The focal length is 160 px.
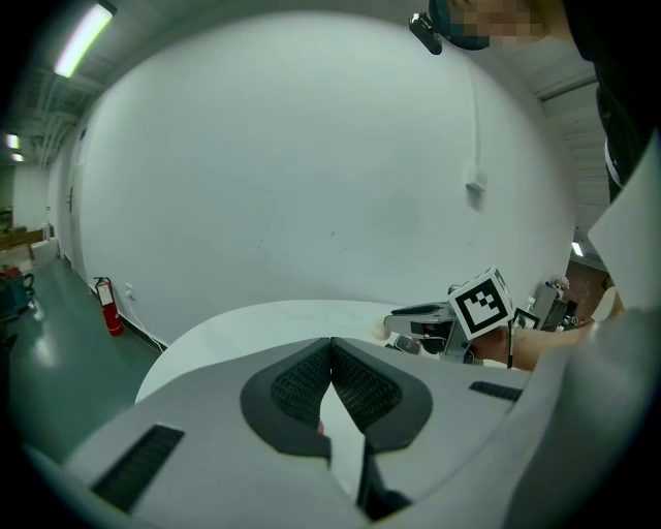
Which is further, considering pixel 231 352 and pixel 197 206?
pixel 197 206

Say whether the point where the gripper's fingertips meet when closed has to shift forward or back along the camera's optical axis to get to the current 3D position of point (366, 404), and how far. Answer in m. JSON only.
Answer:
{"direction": "back", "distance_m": 0.043}

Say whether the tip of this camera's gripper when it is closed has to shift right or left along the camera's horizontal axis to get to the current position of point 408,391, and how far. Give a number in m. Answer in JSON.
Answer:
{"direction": "right", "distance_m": 0.023}

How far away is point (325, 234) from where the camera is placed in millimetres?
532

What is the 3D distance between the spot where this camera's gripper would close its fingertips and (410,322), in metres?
0.168

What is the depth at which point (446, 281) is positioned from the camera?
585mm

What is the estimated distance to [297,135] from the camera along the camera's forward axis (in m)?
0.448

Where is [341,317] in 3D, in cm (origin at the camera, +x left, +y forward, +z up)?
(-3.1, 44.0, -16.3)

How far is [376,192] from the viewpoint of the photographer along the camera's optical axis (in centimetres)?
50.0

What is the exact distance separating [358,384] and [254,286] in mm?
592

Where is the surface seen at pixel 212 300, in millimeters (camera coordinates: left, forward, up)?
(529, 590, -171)

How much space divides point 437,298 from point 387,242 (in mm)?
356

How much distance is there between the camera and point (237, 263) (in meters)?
0.552

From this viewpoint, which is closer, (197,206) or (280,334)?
(280,334)

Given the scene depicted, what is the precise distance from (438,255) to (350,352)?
63.9 cm

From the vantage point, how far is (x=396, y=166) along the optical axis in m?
0.477

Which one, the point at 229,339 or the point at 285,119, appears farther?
the point at 285,119

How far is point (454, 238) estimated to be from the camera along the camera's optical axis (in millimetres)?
541

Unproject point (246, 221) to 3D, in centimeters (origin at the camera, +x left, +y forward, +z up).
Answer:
(30.5, 51.6, 14.6)

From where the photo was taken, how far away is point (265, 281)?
57.0cm

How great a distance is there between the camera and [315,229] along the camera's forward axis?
528 mm

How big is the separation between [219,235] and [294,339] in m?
0.490

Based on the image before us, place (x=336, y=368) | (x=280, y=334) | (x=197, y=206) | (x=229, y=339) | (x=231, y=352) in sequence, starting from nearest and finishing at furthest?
(x=336, y=368) → (x=231, y=352) → (x=229, y=339) → (x=280, y=334) → (x=197, y=206)

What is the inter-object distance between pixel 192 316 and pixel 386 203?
3.349 feet

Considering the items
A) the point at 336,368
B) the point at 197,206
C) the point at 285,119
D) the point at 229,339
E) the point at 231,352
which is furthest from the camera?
the point at 197,206

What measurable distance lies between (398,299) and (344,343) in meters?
0.574

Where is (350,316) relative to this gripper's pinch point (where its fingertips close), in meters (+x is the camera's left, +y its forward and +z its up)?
(-0.052, 0.346, -0.113)
